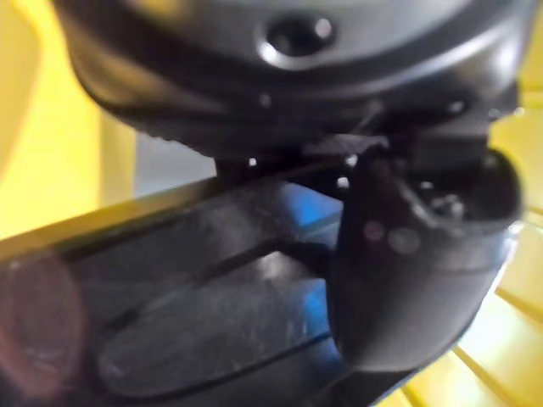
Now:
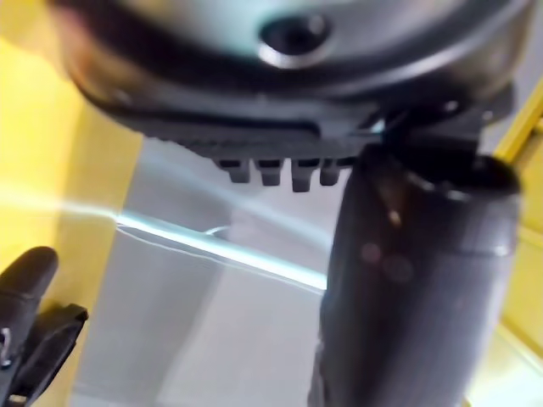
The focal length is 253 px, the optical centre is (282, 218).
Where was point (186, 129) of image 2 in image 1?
on the gripper
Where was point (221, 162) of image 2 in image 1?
on the gripper
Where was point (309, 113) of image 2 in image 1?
moved
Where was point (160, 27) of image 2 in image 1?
on the gripper
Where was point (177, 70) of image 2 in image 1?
on the gripper
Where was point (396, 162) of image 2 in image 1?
on the gripper
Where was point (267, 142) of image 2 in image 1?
on the gripper
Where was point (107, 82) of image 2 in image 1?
on the gripper
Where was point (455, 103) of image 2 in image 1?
on the gripper
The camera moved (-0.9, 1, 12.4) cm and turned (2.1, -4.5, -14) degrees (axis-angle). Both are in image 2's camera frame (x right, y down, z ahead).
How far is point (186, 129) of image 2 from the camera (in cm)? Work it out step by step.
Match in image 1: it moves with the camera, so can't triangulate
Depth ≈ 6.2 cm
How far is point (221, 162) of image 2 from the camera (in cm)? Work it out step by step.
Match in image 1: it moves with the camera, so can't triangulate
Depth ≈ 8.9 cm
